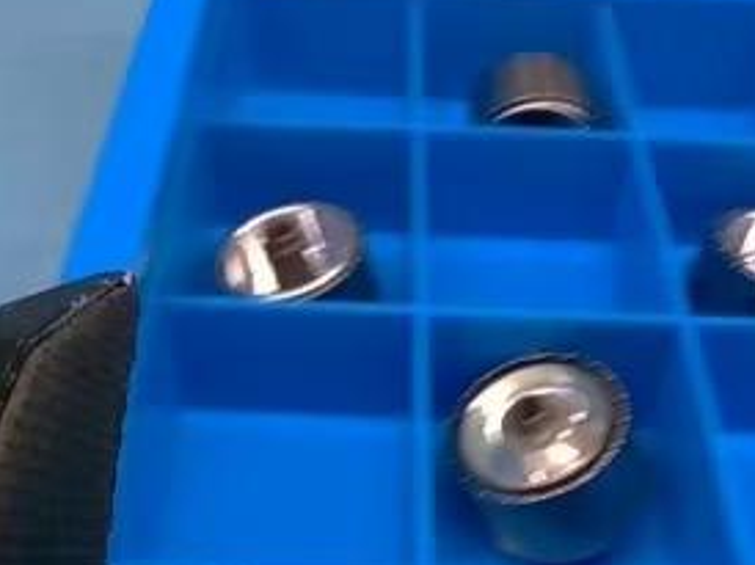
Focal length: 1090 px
> Width across the roller, please. (in mm) Roughly is fine.
33
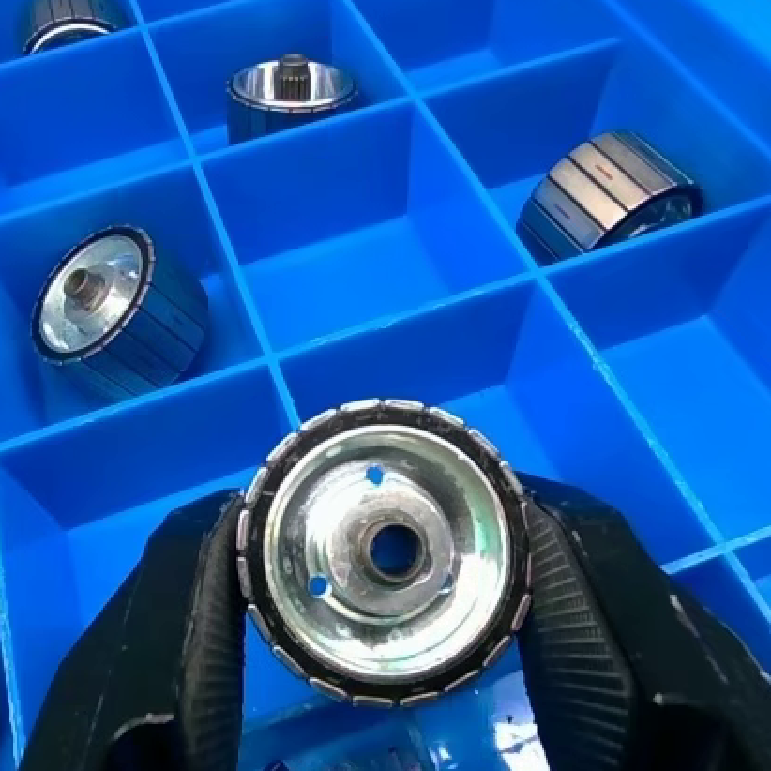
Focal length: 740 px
> Width across the metal roller, please. (in mm) Roughly is fine.
37
